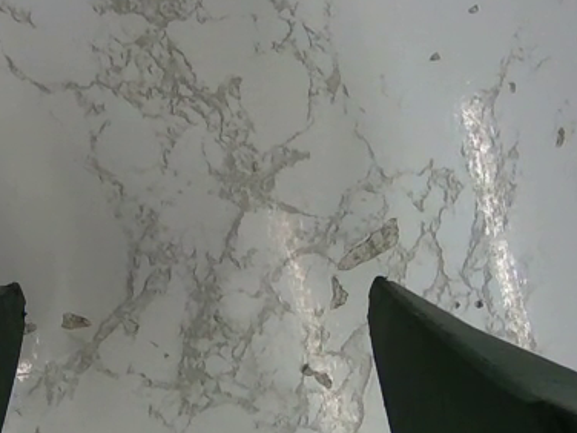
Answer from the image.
(1) How far should the hand move laterally to line up with the veined marble near (186,92)? Reply in plain English.
Solution: Estimate: 3mm to the left.
(2) How far forward of the tool tip is the veined marble near (186,92), along the tool axis? Reply in plain English.
Solution: Something like 79mm.
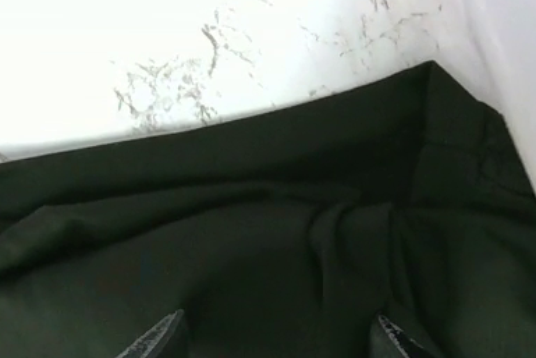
(3) How far should the hand move laterally to line up with the black cloth near (290,224)? Reply in plain English.
Solution: Estimate: 4mm to the right.
(4) How far forward of the tool tip is the black cloth near (290,224), along the tool axis? Reply in plain English.
Solution: Something like 23mm.
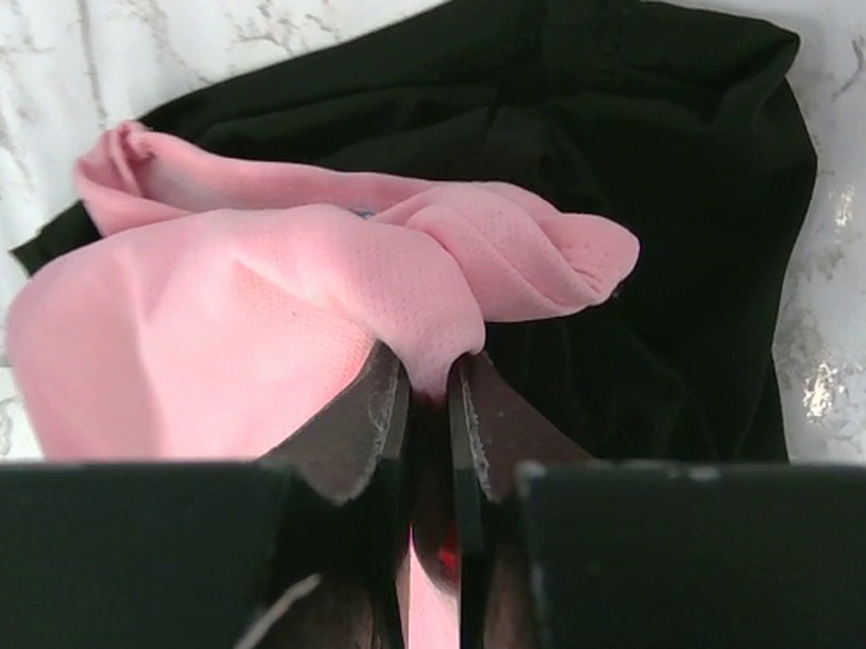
(5) How far should the hand move laterally to line up with the black cloth near (647,115)? Reply in plain English.
Solution: Estimate: 54mm to the right.
(6) How far forward of the tool tip is the black cloth near (647,115), along the tool axis? Reply in plain English.
Solution: Something like 54mm.
